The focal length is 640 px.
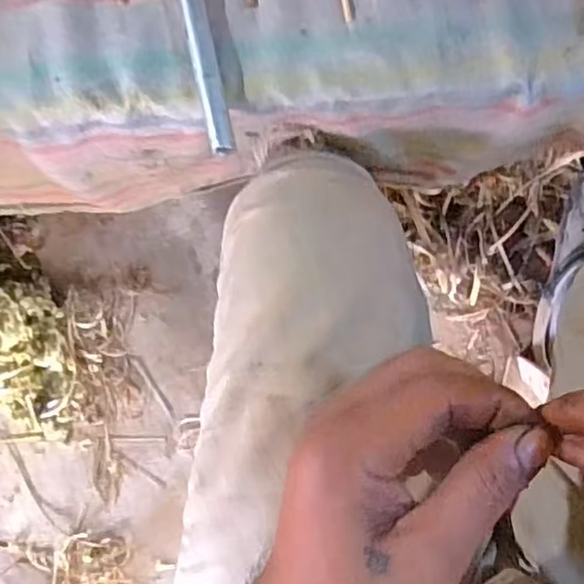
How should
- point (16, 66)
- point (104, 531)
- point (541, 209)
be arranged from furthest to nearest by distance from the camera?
point (104, 531)
point (541, 209)
point (16, 66)

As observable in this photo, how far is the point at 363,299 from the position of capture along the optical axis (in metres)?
0.376

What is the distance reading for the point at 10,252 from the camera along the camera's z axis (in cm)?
90.4

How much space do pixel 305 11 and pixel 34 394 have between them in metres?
0.703

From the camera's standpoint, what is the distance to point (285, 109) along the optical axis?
35.3 cm

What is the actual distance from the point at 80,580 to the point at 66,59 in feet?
2.494

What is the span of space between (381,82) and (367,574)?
24.4cm

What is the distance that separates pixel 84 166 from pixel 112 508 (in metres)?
0.616

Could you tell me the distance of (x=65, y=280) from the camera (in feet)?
2.982

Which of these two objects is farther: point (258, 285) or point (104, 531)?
point (104, 531)

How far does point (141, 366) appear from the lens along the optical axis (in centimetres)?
90.7

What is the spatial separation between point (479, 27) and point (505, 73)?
0.083 feet

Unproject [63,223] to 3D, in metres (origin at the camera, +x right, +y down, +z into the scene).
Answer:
(-0.283, -0.073, 0.921)

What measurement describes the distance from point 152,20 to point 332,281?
15.2cm

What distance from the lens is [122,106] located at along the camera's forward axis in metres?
0.361

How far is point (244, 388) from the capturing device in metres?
0.365

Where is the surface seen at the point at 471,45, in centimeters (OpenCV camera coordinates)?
(9.3, -11.8, 33.6)

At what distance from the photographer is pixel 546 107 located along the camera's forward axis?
13.38 inches

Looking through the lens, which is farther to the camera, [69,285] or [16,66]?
[69,285]

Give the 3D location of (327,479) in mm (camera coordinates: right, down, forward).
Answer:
(12, 61, 198)

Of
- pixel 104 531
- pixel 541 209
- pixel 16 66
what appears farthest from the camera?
pixel 104 531

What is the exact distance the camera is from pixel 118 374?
90.4cm
